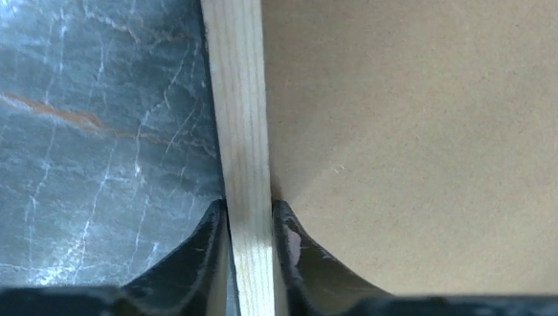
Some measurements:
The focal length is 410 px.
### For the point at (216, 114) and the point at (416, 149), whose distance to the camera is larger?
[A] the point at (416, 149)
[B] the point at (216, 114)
[A]

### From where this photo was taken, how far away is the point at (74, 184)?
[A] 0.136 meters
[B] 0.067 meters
[A]

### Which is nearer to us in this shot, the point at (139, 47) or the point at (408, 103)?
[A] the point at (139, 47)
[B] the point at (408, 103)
[A]

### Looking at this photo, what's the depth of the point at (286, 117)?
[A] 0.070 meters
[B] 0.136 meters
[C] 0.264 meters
[B]

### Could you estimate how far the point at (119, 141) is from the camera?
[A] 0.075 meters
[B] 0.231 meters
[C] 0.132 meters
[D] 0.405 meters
[C]

